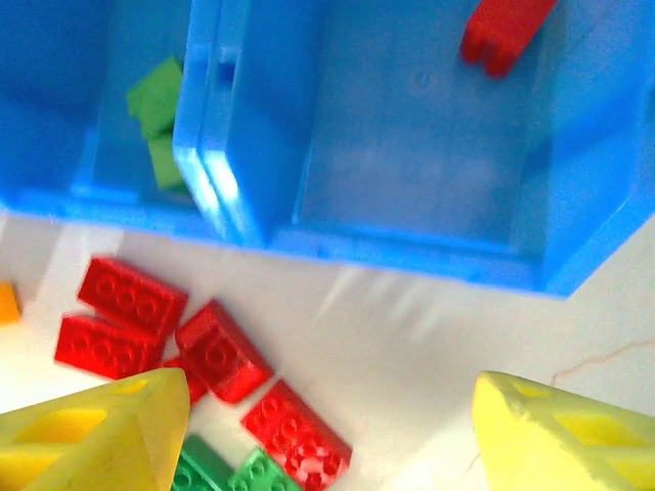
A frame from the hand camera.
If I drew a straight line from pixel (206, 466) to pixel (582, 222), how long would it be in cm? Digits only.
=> 24.3
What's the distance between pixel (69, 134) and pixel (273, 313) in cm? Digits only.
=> 17.4
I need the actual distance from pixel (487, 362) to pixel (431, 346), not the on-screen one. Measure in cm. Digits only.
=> 3.3
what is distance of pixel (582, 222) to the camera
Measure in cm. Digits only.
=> 14.7
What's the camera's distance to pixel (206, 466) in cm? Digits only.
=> 24.6
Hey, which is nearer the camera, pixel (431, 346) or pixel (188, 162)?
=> pixel (188, 162)
